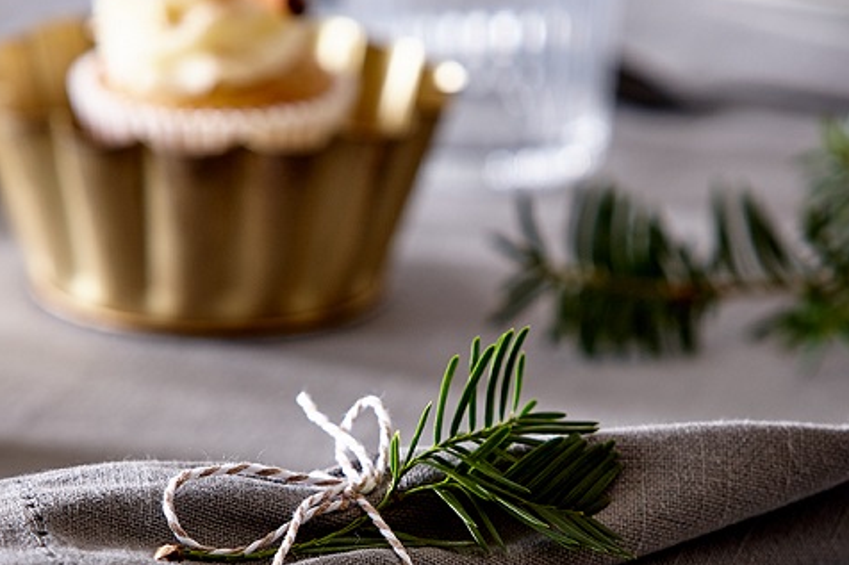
The depth at the fir sprig at column 484, row 471 is 61 centimeters.
As the crow flies, the twine bow at column 325, row 498 to the fir sprig at column 484, row 471 is 3 centimeters.
Comparing pixel column 641, row 246 and pixel column 457, row 498, the more distant object is pixel column 641, row 246.
The distance between the lens and the twine bow is 61 centimeters.
